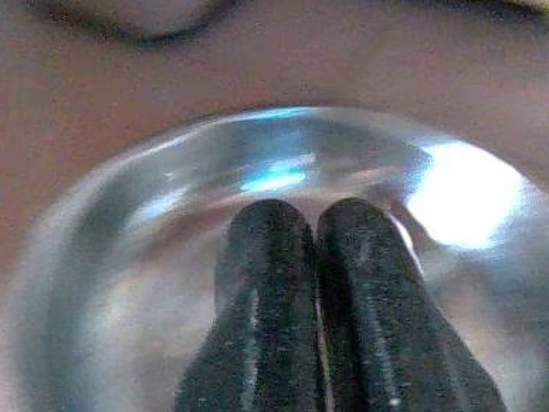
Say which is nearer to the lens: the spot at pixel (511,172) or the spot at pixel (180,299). the spot at pixel (180,299)
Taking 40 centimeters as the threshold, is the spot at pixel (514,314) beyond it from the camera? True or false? false
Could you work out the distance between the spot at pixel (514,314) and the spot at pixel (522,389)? 2.5 centimeters
